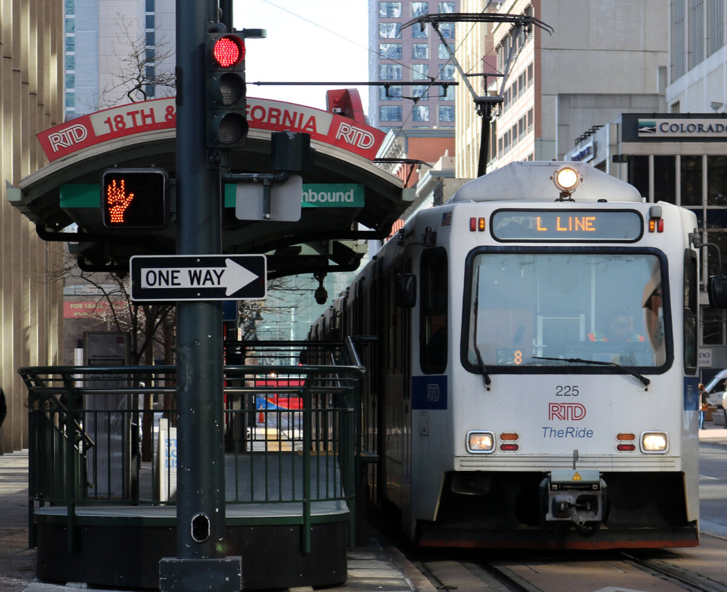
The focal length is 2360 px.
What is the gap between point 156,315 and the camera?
42875 millimetres

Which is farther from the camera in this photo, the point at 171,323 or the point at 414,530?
the point at 171,323

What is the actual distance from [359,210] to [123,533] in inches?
370

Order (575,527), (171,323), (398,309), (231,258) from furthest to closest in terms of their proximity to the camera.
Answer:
(171,323), (398,309), (575,527), (231,258)

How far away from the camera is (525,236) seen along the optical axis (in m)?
20.2

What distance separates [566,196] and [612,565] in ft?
10.7

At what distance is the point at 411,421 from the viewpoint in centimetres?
2106

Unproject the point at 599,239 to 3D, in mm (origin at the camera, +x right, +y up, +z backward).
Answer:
(2020, 485, -20234)

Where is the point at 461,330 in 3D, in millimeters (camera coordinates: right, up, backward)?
(823, -288, -19891)

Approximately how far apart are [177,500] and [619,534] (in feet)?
20.3

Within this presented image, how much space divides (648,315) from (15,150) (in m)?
35.4

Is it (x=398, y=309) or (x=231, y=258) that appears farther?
(x=398, y=309)

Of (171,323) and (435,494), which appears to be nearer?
(435,494)

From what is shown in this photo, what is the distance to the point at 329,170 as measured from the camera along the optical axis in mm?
21656

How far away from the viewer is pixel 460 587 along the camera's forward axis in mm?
17797

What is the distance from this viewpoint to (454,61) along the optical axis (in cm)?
4162

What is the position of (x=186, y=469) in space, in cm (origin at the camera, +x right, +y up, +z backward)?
(-109, -107, -1459)

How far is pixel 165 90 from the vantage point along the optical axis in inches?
2117

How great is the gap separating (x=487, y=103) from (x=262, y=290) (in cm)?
2656

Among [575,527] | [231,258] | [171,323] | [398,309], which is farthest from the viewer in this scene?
[171,323]

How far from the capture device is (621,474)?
19.7m

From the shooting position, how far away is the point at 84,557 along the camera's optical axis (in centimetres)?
1611

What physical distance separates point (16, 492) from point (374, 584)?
16.9 metres
